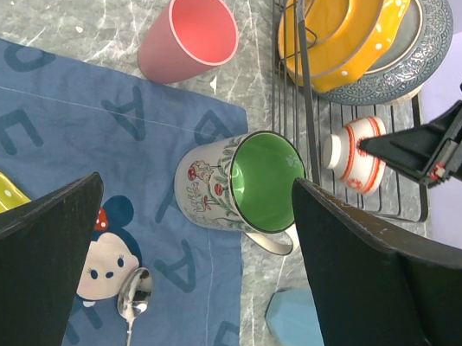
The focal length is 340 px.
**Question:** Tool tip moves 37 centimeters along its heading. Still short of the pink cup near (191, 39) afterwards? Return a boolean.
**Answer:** false

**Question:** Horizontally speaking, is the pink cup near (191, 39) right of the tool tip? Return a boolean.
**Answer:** false

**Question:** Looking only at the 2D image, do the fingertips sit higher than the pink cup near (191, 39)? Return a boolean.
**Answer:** false

